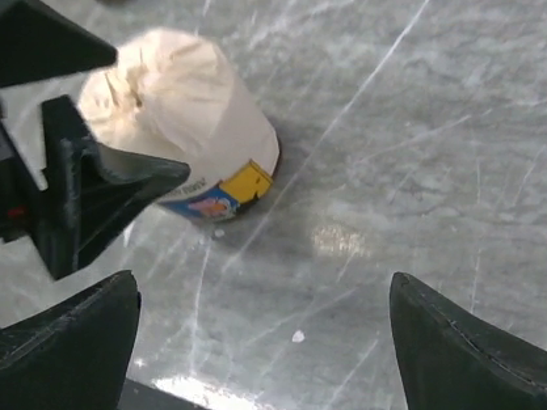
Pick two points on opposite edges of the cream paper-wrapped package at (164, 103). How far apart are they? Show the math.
Actual size ≈ 14.2 cm
Edge pixels: (125, 45), (238, 210)
Apparent size = √((238 − 125)² + (210 − 45)²) = 200 px
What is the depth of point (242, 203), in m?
0.399
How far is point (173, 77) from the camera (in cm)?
31.8
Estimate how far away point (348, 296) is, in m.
0.380
